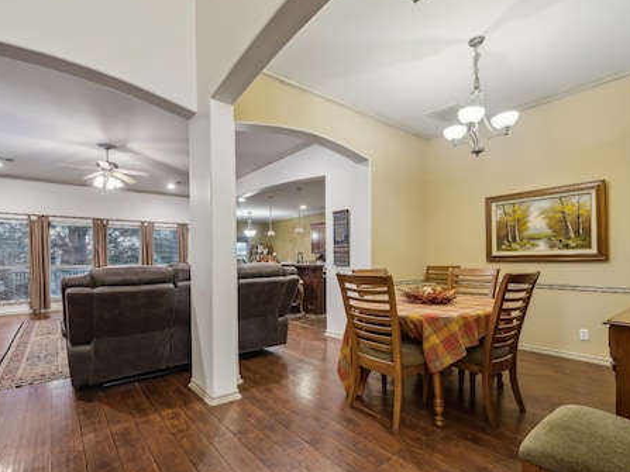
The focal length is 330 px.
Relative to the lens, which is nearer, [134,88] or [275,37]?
[275,37]

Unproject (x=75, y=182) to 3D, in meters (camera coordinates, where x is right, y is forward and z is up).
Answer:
(-5.14, 6.66, 1.12)

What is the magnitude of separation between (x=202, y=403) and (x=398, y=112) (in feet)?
12.4

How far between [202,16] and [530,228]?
3.93 m

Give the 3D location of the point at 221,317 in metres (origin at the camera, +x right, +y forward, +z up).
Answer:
(-0.71, 2.37, -0.62)

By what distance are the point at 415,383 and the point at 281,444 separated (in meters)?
1.43

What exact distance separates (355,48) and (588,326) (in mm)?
3578

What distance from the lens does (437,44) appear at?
2.94 meters

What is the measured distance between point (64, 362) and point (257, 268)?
2207mm

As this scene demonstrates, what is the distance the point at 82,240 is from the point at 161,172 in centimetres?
271

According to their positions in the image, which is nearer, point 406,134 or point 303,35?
point 303,35

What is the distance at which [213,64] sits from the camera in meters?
2.33

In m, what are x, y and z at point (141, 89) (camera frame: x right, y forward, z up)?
(-1.22, 2.26, 1.01)

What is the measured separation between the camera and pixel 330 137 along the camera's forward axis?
3740 mm

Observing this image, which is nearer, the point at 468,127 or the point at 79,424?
the point at 79,424

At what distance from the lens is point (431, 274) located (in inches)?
174

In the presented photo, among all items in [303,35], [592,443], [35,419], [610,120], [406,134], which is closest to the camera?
[592,443]

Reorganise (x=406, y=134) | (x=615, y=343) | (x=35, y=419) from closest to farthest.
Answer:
(x=615, y=343) → (x=35, y=419) → (x=406, y=134)

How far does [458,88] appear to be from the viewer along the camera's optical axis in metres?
3.64

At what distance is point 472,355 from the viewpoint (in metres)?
2.23

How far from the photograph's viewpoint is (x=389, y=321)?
2.08m

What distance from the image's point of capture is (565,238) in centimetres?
377

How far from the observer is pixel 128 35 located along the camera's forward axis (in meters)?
2.23
